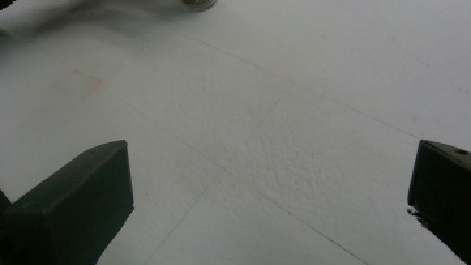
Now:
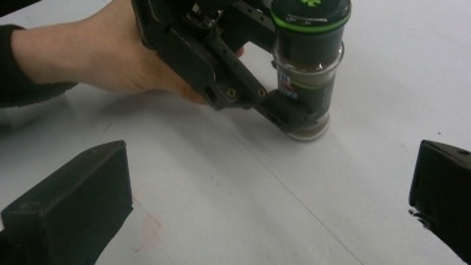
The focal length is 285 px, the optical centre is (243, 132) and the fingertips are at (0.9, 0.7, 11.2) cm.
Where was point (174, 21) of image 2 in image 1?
out of view
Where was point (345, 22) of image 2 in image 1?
out of view
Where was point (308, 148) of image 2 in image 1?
[205, 14]
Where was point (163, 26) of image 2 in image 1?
out of view
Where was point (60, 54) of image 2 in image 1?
out of view
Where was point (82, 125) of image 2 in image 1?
[23, 43]
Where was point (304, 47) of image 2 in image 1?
out of view
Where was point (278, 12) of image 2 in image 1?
out of view
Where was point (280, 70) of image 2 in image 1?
out of view
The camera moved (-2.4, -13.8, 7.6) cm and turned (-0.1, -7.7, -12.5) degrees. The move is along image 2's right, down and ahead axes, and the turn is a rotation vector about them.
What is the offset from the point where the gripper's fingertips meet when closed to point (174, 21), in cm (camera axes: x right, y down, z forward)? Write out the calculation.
In image 1: out of view, so can't triangulate
Estimated depth ≈ 15.2 cm
Right of the camera = (x − centre x) × depth ÷ focal length = (174 − 243) × 15.2 ÷ 285 = -3.7 cm
Down from the camera = (y − centre y) × depth ÷ focal length = (21 − 132) × 15.2 ÷ 285 = -5.9 cm
From the fingertips = (right, down, depth) − fingertips = (-3.7, -5.9, 15.2) − (0.9, 0.7, 11.2) = (-4.6, -6.6, 4.0) cm
Between the fingers? no
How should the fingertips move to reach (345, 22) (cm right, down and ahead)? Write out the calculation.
In image 1: out of view, so can't triangulate
Estimated depth ≈ 14.2 cm
Right of the camera = (x − centre x) × depth ÷ focal length = (345 − 243) × 14.2 ÷ 285 = 5.1 cm
Down from the camera = (y − centre y) × depth ÷ focal length = (22 − 132) × 14.2 ÷ 285 = -5.5 cm
From the fingertips = (right, down, depth) − fingertips = (5.1, -5.5, 14.2) − (0.9, 0.7, 11.2) = (4.2, -6.2, 3.0) cm
Between the fingers? no
